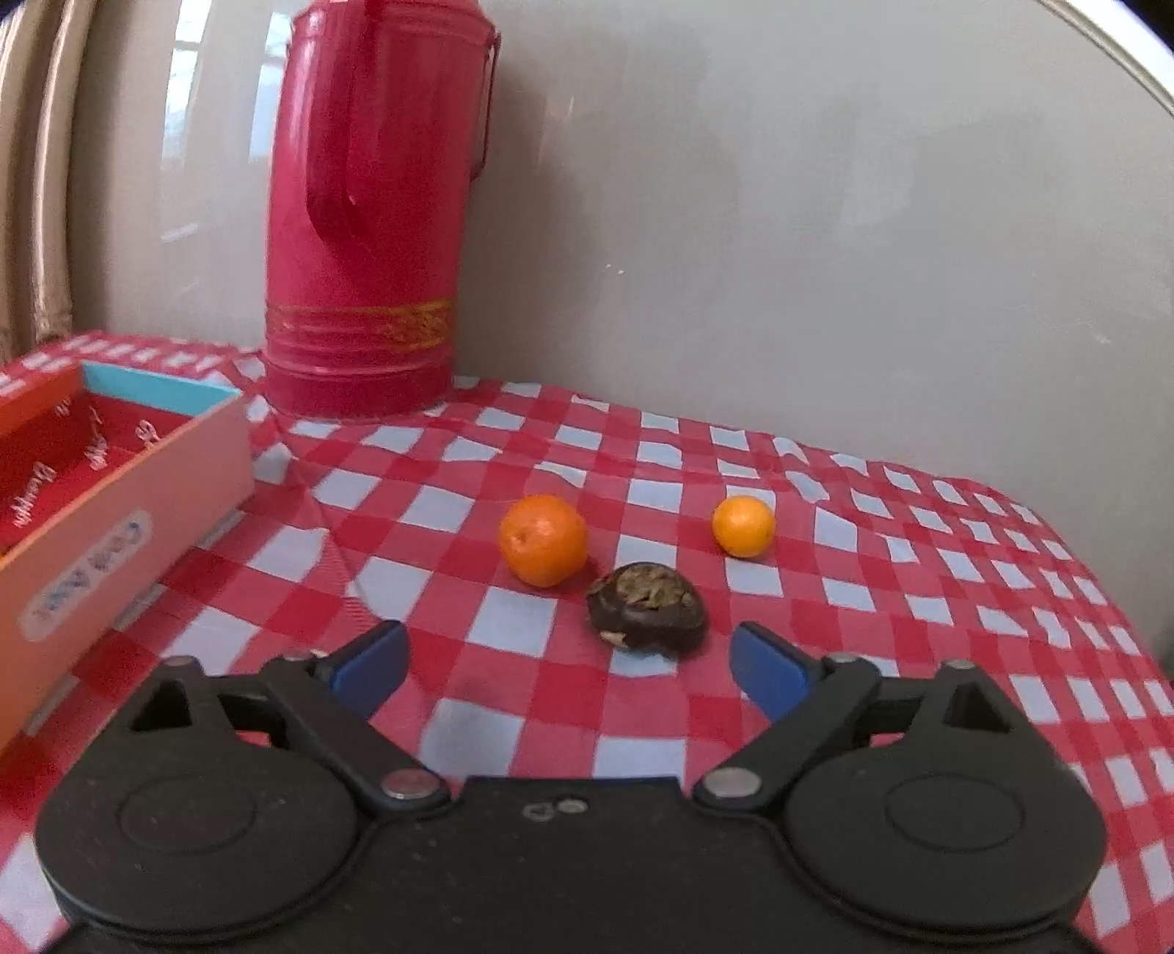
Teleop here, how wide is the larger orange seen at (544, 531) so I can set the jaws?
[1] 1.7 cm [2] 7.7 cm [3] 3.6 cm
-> 3
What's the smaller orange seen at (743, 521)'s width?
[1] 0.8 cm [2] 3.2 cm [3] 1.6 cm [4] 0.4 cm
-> 2
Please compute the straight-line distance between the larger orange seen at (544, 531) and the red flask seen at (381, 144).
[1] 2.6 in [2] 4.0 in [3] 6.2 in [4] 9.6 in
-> 4
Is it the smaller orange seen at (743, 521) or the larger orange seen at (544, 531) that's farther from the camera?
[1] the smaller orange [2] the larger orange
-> 1
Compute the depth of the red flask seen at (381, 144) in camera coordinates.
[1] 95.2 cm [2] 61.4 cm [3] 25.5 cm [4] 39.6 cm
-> 3
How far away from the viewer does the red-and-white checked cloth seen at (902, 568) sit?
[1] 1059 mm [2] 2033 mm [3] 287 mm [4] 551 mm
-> 3
